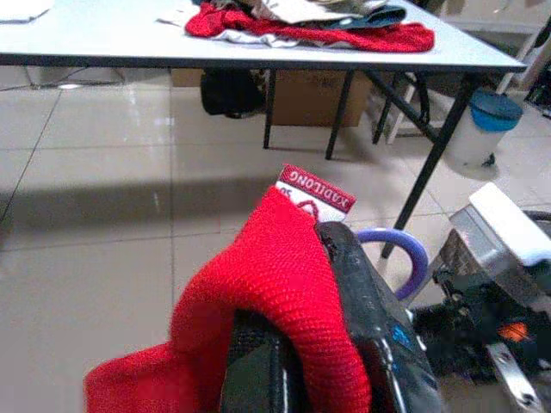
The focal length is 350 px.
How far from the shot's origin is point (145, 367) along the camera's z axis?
0.11m

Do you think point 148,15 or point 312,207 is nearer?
point 312,207

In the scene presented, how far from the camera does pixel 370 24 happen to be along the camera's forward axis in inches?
27.78

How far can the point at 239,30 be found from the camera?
659 mm

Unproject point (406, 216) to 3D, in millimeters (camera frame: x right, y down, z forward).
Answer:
(435, 30, 1149)

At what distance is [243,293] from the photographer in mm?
61

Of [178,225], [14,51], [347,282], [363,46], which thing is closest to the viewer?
[347,282]

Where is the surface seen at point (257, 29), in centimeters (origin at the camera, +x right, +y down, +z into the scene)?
(-3.4, -33.5, 64.9)

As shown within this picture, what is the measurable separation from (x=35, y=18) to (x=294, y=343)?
0.80 m

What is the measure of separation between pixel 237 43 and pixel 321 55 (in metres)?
0.16

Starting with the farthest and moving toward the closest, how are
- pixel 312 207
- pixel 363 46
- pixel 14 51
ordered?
pixel 363 46
pixel 14 51
pixel 312 207

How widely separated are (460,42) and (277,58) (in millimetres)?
499

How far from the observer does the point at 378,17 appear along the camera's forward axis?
711 mm

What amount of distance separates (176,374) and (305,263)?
0.201ft

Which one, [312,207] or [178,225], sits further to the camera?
[178,225]

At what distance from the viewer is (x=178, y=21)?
69.3 cm

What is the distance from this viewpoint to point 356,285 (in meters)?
0.06

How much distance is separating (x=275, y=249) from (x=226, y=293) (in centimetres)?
1.2

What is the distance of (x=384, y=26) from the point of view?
28.99 inches

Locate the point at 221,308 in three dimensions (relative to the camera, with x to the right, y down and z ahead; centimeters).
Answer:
(-1.1, 2.0, 6.7)

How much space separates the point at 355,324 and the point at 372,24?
78.1 cm

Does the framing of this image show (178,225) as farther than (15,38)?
Yes

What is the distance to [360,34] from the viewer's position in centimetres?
71.4
